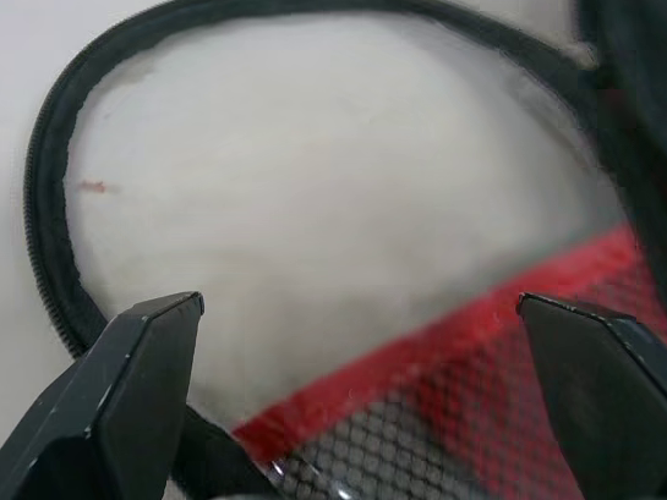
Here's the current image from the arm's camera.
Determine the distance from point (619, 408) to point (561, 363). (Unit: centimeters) That's roughly 1.7 cm.
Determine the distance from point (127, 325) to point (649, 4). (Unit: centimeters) That's roughly 18.0 cm.
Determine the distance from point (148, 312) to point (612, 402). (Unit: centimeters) That's roughly 7.2 cm.
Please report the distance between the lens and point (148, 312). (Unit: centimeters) It's about 7.7 cm away.
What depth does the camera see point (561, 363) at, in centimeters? That's 8.6 cm.
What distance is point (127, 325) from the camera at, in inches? Somewhere near 2.8 in.
